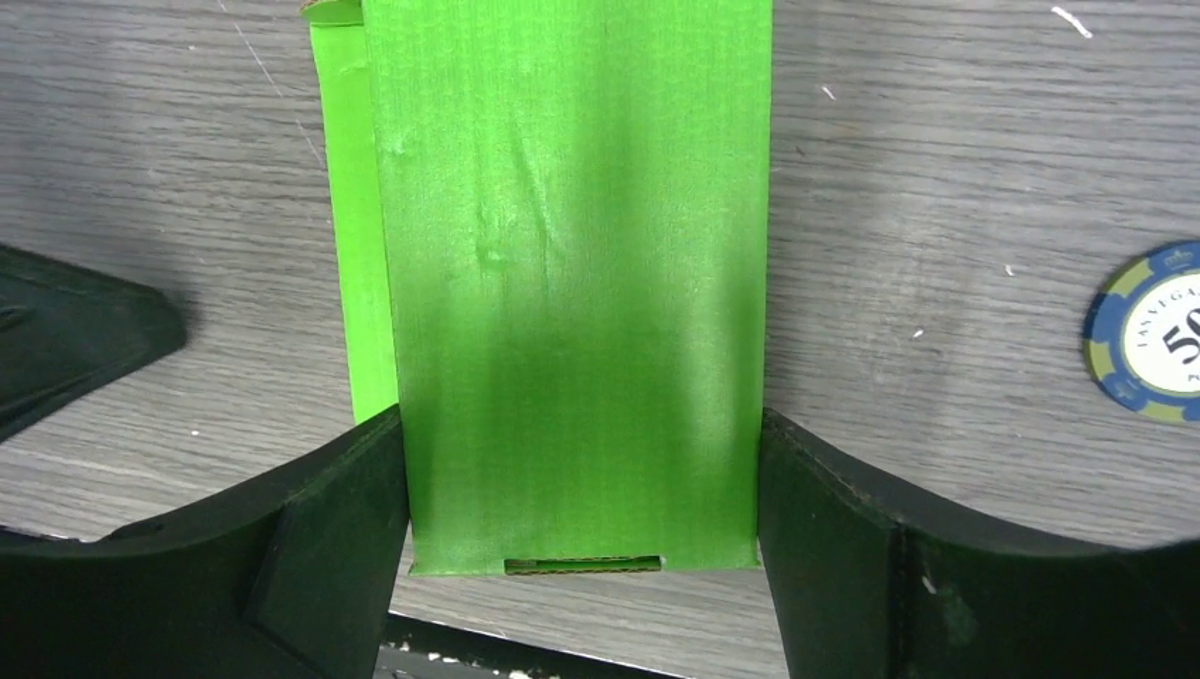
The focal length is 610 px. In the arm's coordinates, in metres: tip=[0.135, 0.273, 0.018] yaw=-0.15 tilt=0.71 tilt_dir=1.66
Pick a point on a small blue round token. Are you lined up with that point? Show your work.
Small blue round token: at (1144, 317)
Where the gripper would land if lowered straight down: (580, 421)
Error right in the picture ≈ 0.122 m
Error up in the picture ≈ 0.028 m
Picture right, in the arm's axes = (cos(yaw), sin(yaw)) = (cos(-0.15), sin(-0.15)) = (0.989, -0.149)
Picture up, in the arm's axes = (-sin(yaw), cos(yaw)) = (0.149, 0.989)
Move = error right × picture right + error up × picture up = 0.122 × (0.989, -0.149) + 0.028 × (0.149, 0.989) = (0.125, 0.010) m
Target = tip + move = (0.135, 0.273) + (0.125, 0.010) = (0.260, 0.283) m
Length of the move = √(0.125² + 0.010²) = 0.125 m
Lined up (within 0.02 m)? 0.125 ≥ 0.02, so no
